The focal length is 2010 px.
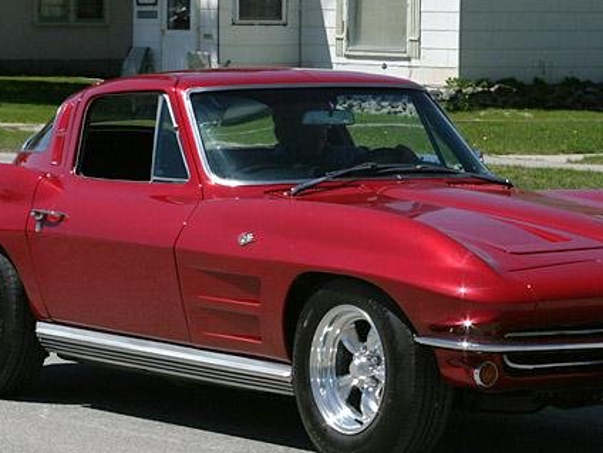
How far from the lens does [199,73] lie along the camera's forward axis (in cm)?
891

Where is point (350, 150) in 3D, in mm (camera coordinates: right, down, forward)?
(205, -318, 8391)

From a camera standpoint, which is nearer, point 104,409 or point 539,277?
point 539,277

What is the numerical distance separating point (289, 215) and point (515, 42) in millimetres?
27751

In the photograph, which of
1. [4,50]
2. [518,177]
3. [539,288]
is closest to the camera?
[539,288]

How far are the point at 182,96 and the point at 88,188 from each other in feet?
1.90

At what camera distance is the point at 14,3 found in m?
49.0

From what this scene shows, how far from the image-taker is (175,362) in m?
8.04

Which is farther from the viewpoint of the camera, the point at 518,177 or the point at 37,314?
the point at 518,177

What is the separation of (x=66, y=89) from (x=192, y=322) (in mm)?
34170

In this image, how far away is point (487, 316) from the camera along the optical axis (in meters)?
6.74

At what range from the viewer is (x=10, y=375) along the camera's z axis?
888 cm

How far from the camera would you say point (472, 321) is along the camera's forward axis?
6.75 m

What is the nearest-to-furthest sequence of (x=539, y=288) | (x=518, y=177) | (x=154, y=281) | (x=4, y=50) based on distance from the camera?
1. (x=539, y=288)
2. (x=154, y=281)
3. (x=518, y=177)
4. (x=4, y=50)

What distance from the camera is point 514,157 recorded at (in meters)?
24.2

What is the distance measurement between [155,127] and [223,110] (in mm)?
327

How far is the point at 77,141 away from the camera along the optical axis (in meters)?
9.00

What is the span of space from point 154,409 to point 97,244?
908 mm

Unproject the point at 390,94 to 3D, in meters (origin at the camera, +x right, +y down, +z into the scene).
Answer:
(0.39, -0.58, 8.79)

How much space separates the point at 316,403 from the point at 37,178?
210 centimetres

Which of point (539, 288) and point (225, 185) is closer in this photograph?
point (539, 288)

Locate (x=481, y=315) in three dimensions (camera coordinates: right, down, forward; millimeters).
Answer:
(606, 300, 6744)

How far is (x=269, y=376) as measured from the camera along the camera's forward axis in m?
7.63
